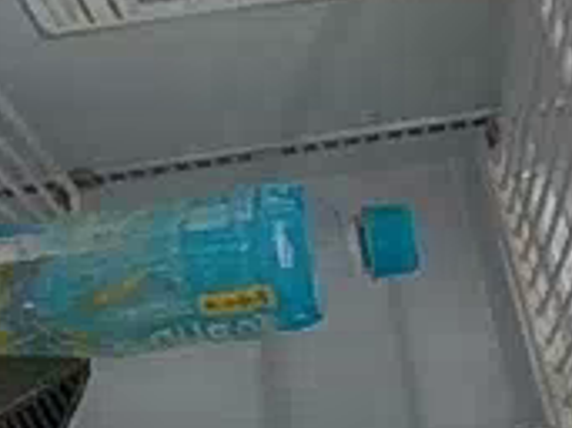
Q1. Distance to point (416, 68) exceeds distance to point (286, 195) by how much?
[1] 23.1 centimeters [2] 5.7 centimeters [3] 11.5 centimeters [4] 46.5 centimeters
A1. [3] 11.5 centimeters

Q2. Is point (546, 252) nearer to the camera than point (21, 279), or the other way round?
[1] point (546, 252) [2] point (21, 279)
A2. [2] point (21, 279)

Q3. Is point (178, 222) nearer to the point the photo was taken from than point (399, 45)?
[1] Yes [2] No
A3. [1] Yes

